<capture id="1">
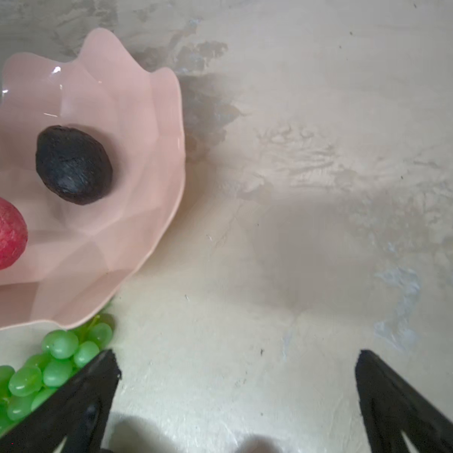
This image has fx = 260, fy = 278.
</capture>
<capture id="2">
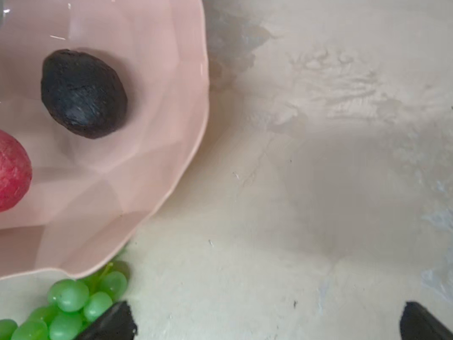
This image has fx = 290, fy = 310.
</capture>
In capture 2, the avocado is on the left.
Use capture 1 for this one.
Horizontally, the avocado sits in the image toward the left.
